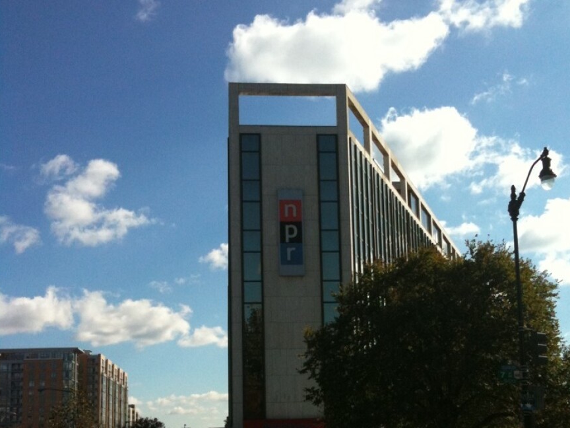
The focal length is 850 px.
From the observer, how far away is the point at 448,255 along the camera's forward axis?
4499cm

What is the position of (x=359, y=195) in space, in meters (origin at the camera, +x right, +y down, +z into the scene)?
(5.71, -1.43, 64.62)

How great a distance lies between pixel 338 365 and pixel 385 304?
12.4 feet

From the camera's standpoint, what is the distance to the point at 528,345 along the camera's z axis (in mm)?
26754

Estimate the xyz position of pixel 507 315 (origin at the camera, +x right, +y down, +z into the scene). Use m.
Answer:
(9.73, 4.43, 37.05)

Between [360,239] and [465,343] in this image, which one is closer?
[465,343]

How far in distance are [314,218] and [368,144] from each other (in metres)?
12.6

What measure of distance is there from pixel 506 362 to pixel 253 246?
26.6 metres

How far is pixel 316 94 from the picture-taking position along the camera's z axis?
2481 inches

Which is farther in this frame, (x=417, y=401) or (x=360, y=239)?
(x=360, y=239)

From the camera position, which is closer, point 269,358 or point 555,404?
point 555,404

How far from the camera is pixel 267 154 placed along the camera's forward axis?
199 ft

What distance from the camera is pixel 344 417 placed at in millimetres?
38340

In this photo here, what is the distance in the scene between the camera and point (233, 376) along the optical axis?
57.3 m

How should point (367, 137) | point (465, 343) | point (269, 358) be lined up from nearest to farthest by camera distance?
point (465, 343) → point (269, 358) → point (367, 137)

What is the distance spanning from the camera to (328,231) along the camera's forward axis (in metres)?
60.1

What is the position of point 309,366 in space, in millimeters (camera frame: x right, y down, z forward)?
(1201, 7413, 41154)

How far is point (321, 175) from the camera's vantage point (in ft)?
200

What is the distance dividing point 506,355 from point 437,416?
410 cm

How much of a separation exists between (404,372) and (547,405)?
6.39m

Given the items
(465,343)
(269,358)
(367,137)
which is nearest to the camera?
(465,343)

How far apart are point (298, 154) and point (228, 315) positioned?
41.2 feet

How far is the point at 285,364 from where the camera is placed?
57656 millimetres
